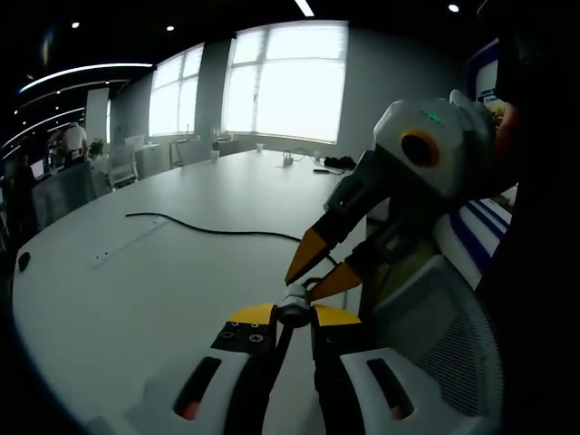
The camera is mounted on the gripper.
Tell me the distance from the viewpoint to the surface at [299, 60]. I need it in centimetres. The surface at [299, 60] sits about 195 centimetres away.
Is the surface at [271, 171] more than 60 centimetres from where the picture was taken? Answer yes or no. Yes.
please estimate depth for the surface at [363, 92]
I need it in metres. The depth is 1.83 metres.
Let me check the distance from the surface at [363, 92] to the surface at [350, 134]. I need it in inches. My estimate is 23 inches.
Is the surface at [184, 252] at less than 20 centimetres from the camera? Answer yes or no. No.
